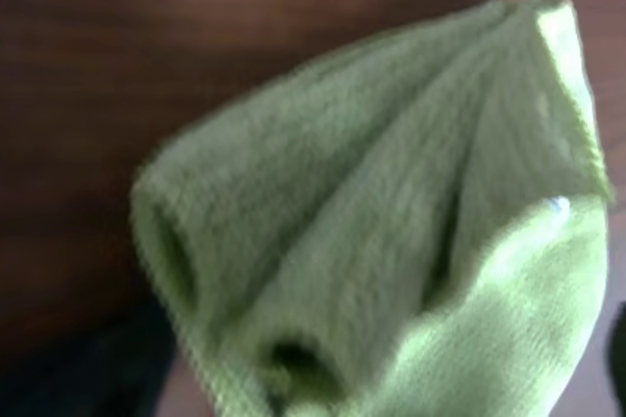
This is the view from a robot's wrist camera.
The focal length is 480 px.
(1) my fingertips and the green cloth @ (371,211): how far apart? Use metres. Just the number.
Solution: 0.026
